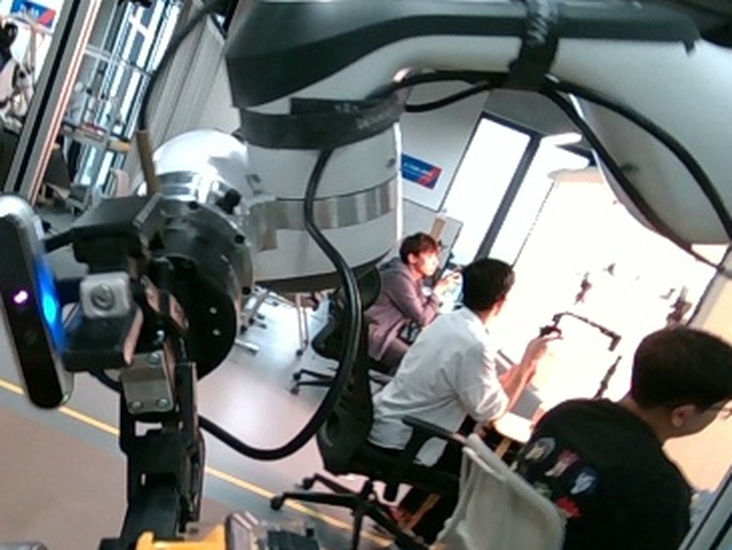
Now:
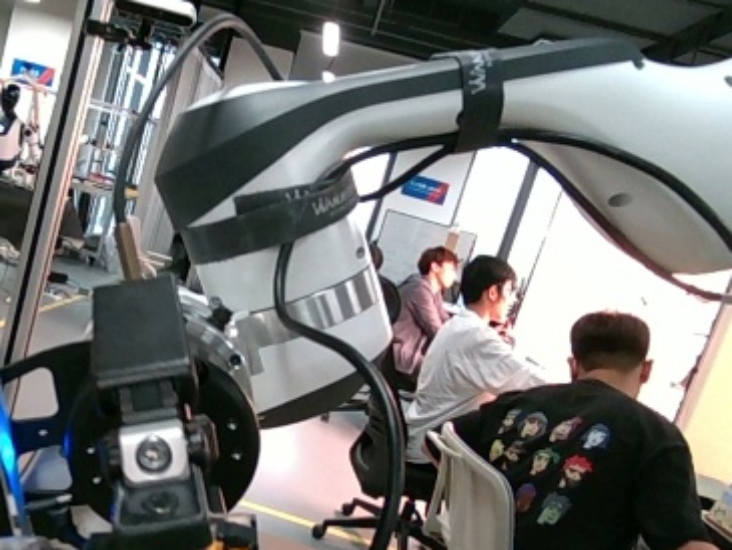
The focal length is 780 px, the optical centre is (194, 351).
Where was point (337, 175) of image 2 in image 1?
moved
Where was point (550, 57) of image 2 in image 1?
moved
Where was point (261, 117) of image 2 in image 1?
moved
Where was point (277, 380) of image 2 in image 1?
moved
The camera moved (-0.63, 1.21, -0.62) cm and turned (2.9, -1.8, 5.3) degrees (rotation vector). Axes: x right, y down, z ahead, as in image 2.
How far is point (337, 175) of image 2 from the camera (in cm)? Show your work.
In image 1: it moved, so can't triangulate
Depth by eye ≈ 40.1 cm
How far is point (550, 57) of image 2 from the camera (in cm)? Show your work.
In image 1: it moved, so can't triangulate
Depth by eye ≈ 39.0 cm
